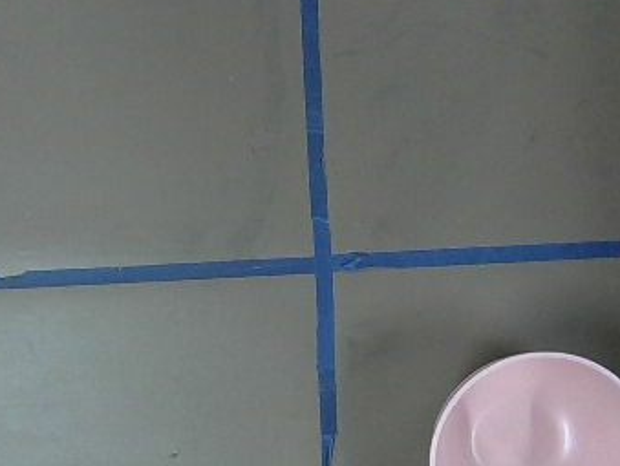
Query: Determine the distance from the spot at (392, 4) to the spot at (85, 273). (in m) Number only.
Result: 0.234
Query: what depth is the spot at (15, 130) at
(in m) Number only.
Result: 0.488
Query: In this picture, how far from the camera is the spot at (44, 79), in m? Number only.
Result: 0.488
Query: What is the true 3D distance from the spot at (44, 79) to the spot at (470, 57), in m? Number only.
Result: 0.244
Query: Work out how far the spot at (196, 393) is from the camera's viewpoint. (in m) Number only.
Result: 0.495
